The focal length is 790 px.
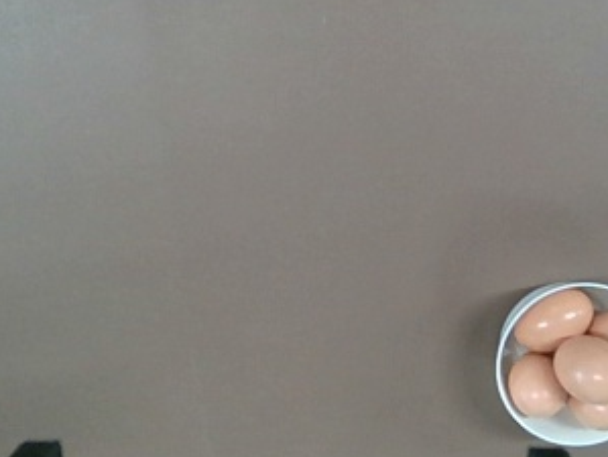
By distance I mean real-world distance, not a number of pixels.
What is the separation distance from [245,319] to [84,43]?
22.9cm

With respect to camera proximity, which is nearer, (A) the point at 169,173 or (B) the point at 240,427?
(A) the point at 169,173

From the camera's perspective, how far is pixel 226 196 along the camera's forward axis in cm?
57.2

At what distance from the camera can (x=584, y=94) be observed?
0.55 metres

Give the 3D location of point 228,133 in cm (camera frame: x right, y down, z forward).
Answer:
(-5.3, -6.8, 56.2)

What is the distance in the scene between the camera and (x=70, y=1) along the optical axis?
548 millimetres

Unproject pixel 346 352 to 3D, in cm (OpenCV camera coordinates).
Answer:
(3.3, 9.2, 59.2)

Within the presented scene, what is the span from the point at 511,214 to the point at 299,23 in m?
0.20

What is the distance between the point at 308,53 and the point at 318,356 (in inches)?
8.77

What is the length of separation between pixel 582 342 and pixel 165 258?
0.30 metres

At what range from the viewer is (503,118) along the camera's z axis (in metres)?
0.55

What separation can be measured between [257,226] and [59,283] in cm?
15.1

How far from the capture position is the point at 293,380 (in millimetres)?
599

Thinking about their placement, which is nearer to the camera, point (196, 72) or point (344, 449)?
point (196, 72)

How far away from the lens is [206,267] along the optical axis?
22.96 inches

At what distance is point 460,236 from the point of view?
57.0cm

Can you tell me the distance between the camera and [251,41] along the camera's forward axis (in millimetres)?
548

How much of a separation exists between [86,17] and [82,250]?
0.549 feet

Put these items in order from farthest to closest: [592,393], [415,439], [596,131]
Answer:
[415,439] → [596,131] → [592,393]

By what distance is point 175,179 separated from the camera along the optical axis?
0.57m

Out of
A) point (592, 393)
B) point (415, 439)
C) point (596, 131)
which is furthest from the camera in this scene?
point (415, 439)

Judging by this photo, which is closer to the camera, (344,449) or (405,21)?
(405,21)

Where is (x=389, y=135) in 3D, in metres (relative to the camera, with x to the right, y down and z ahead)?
(0.061, -0.067, 0.557)
